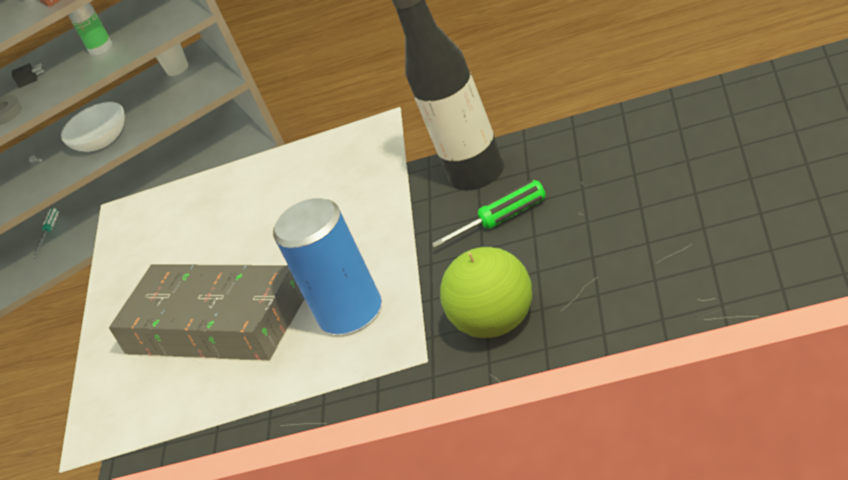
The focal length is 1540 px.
Set the gripper width for the can: how wide is it? [m] Answer in a sentence.

I'd put it at 0.07 m.

Tell me the distance between the can at pixel (327, 266) and the box at pixel (208, 311). [m] Tell me briefly.

Estimated: 0.16 m.

Looking at this picture, how long is the box? [m] Tell me briefly.

0.18 m end to end.

What length does the can have? [m] Tell me briefly.

Looks like 0.13 m.

